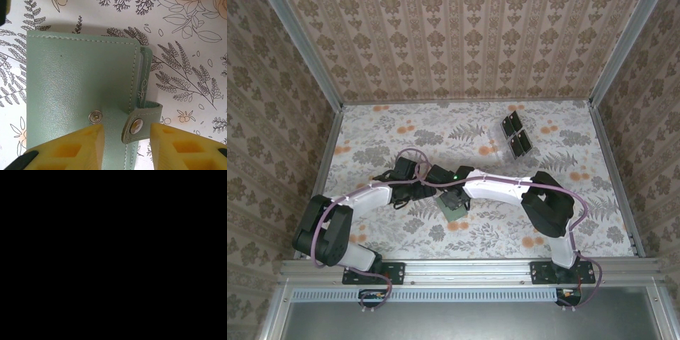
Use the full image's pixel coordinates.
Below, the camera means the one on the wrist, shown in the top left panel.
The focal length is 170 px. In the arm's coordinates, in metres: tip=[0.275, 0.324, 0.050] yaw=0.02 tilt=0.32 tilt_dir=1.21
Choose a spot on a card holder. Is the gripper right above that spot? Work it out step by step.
Card holder: pixel (82, 89)
Going straight down, the gripper lands at: (126, 125)
Offset right in the picture ≈ -0.026 m
Offset up in the picture ≈ 0.021 m
Picture right, in the arm's axes = (cos(yaw), sin(yaw)) = (cos(0.02), sin(0.02)) = (1.000, 0.020)
Picture up, in the arm's axes = (-sin(yaw), cos(yaw)) = (-0.020, 1.000)
Move = offset right · picture right + offset up · picture up = -0.026 · (1.000, 0.020) + 0.021 · (-0.020, 1.000) = (-0.026, 0.020) m
Target = tip + move = (0.275, 0.324) + (-0.026, 0.020) = (0.249, 0.344) m
Distance to move = √((-0.026)² + 0.020²) = 0.033 m
Lined up (within 0.02 m)? 0.033 ≥ 0.02, so no
